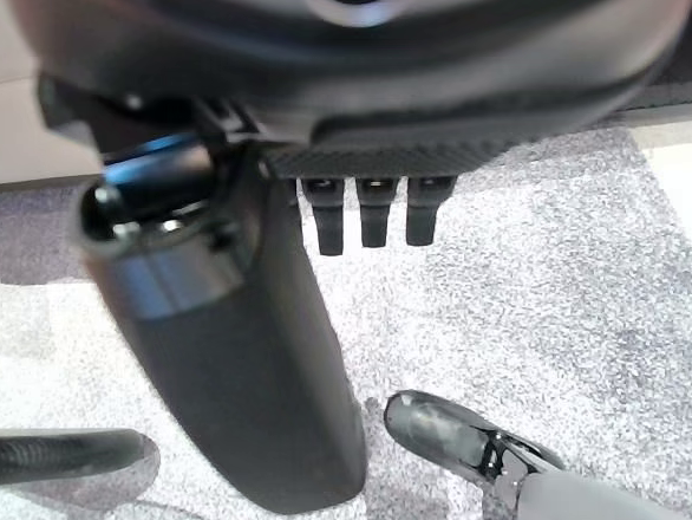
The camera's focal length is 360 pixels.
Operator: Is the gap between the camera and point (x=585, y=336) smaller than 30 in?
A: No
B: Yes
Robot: B
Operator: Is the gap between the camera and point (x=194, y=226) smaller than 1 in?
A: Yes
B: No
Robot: B
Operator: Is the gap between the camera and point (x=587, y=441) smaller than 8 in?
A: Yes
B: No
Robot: B
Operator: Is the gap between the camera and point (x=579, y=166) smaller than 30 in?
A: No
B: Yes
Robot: B
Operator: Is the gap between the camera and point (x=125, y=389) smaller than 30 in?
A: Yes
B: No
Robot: A
